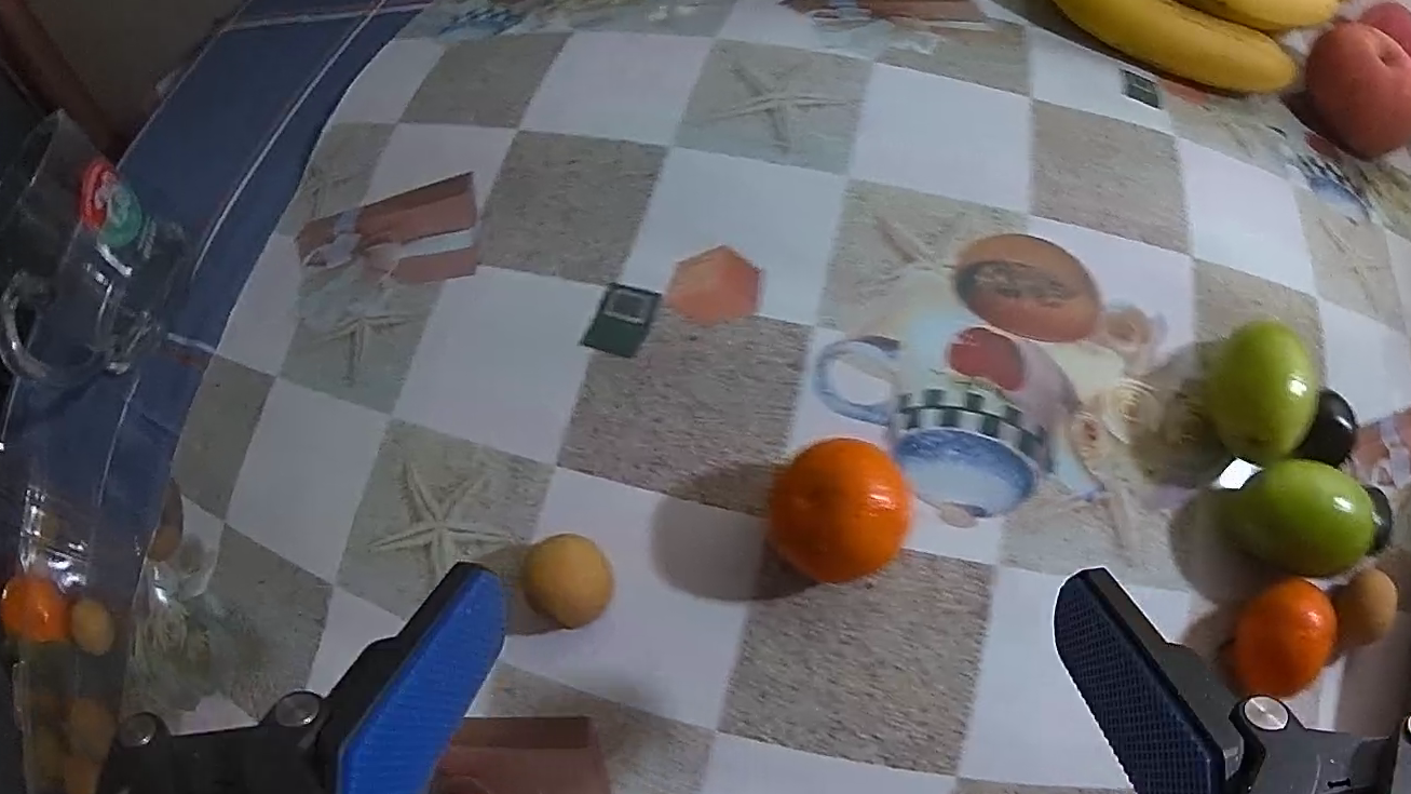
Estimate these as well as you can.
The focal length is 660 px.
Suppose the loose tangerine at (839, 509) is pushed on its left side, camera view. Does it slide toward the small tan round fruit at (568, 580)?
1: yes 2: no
2
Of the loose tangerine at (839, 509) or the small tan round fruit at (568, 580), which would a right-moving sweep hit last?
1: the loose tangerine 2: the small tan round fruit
1
